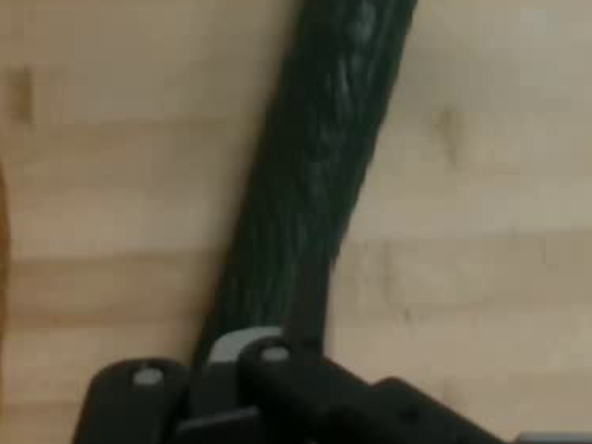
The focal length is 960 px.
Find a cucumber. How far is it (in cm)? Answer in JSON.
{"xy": [339, 70], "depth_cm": 31.8}
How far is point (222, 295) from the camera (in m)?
0.313
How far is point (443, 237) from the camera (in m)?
0.341
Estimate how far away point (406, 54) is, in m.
0.356
